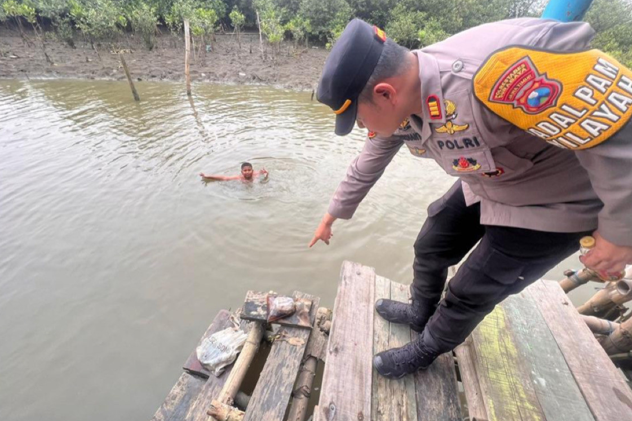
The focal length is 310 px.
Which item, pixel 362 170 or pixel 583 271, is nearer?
pixel 362 170

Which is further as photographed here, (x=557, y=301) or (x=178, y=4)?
(x=178, y=4)

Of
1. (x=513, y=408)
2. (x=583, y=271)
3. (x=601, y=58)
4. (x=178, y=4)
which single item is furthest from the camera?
(x=178, y=4)

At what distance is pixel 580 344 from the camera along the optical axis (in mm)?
1987

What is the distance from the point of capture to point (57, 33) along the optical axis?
17.8 m

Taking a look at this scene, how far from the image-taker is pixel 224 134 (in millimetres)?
7964

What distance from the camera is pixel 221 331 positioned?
248 cm

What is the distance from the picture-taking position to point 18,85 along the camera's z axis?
11.7 metres

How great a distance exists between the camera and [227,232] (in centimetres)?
451

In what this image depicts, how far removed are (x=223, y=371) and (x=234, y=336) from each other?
0.85 feet

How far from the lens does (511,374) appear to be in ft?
5.84

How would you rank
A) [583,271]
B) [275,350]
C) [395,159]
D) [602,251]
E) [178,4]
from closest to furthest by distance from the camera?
[602,251] → [275,350] → [583,271] → [395,159] → [178,4]

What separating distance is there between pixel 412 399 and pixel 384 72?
171 centimetres

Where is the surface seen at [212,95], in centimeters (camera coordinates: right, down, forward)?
(-387, -428, 1144)

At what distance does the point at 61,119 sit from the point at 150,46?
12148 mm

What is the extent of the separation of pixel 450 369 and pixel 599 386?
30.4 inches

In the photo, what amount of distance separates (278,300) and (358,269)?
0.71 m

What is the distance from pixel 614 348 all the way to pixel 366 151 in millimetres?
2928

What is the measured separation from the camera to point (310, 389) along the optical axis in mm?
2129

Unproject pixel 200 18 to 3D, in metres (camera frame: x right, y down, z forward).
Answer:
(-6.33, -10.52, 16.76)

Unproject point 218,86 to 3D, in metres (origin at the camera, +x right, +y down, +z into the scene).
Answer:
(-4.10, -5.18, 12.84)

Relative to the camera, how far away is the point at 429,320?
1721mm

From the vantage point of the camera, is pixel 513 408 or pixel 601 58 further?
pixel 513 408
